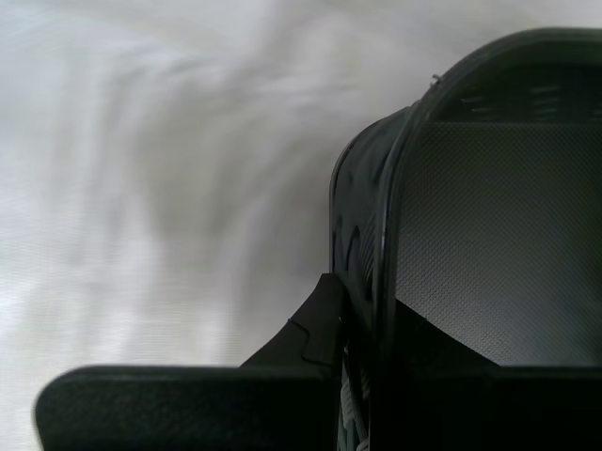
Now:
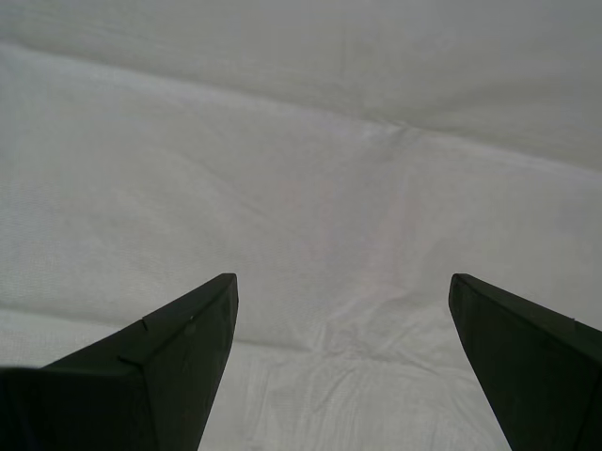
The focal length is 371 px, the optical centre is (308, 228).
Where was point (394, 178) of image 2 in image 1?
out of view
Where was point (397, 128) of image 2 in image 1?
out of view
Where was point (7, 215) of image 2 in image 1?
out of view
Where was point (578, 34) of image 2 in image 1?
out of view
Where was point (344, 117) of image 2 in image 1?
out of view
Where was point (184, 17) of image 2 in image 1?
out of view
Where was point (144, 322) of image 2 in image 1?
on the gripper
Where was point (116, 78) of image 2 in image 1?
out of view
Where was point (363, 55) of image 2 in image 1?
out of view
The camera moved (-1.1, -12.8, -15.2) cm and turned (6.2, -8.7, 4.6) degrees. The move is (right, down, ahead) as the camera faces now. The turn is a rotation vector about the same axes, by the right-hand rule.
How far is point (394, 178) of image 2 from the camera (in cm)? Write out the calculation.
Same point in image 1: out of view, so can't triangulate
Depth: about 28.1 cm
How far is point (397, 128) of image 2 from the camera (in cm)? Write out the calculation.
Same point in image 1: out of view, so can't triangulate
Depth: about 28.1 cm
